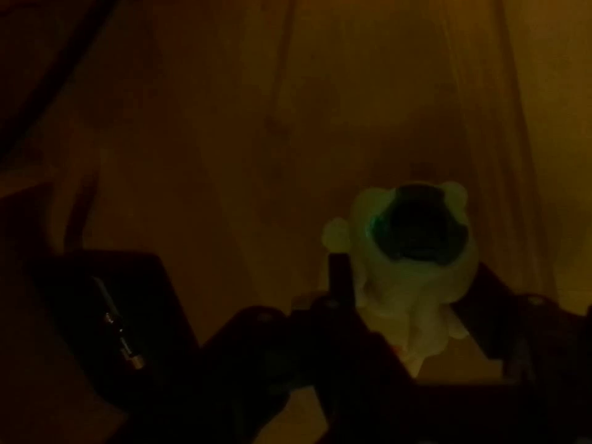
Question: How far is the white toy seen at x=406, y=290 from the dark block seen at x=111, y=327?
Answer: 41.9 centimetres.

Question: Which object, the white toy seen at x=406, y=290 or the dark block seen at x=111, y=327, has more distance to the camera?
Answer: The dark block.

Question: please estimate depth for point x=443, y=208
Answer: 15.1 centimetres.

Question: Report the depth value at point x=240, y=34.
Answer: 22.4 centimetres.

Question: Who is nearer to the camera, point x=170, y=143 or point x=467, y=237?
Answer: Point x=467, y=237.

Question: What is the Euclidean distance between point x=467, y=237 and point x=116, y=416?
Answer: 52.3 centimetres.

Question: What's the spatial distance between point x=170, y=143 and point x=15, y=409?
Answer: 31.0 centimetres.

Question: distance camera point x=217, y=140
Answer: 27.4 centimetres.

